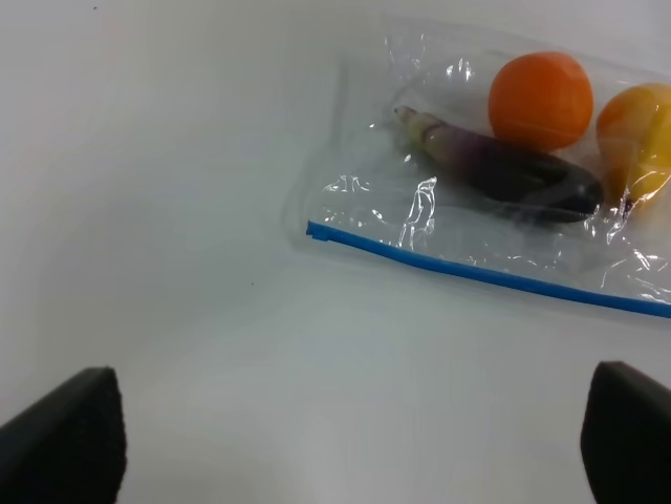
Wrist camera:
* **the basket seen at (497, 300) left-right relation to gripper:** no basket visible
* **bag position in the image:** (493, 210)
